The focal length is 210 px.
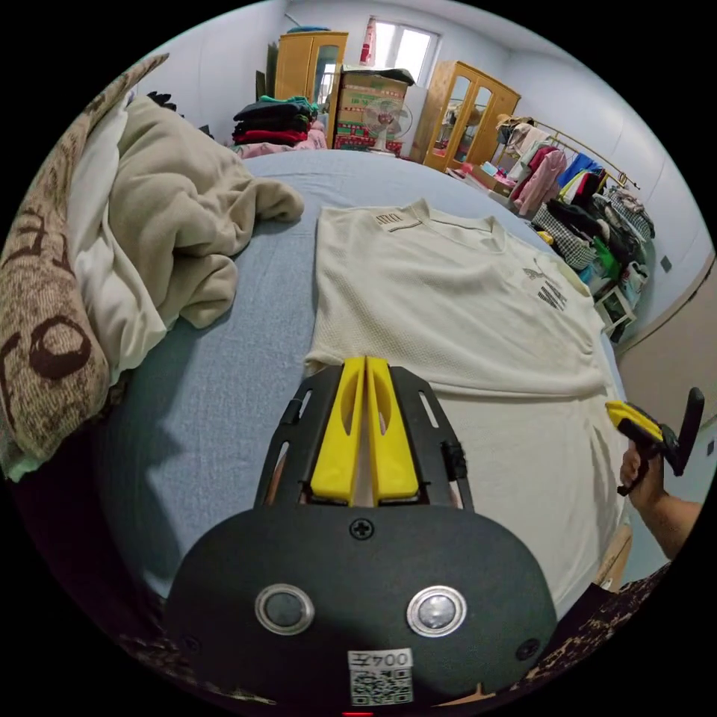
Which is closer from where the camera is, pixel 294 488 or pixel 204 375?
pixel 294 488

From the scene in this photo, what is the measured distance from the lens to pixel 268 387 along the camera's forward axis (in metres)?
0.17

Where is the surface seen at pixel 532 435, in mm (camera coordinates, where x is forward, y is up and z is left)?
(184, -79, -195)

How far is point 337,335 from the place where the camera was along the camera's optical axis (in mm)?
182

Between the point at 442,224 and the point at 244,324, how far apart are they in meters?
0.37

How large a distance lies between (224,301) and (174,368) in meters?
0.09

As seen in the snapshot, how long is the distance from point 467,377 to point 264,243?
300mm

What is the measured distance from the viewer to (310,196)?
12.30 inches

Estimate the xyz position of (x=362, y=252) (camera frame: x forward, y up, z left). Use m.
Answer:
(0.237, 0.137, -0.002)

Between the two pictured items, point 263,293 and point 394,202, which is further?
point 394,202

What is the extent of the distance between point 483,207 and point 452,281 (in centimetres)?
43.9

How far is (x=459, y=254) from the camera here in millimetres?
285

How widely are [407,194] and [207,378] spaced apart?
1.637 feet

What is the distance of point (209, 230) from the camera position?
5.12 inches

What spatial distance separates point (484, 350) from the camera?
213mm

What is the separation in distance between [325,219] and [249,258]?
0.378 ft

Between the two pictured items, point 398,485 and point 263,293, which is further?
point 263,293

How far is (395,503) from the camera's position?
6.1 cm

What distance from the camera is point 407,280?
0.778 feet

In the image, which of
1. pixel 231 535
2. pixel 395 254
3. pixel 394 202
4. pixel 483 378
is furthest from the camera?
pixel 394 202

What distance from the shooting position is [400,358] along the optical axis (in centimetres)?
19.0

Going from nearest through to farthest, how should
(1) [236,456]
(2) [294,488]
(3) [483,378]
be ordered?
(2) [294,488], (1) [236,456], (3) [483,378]

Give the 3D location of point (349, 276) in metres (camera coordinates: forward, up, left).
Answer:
(0.204, 0.090, 0.012)
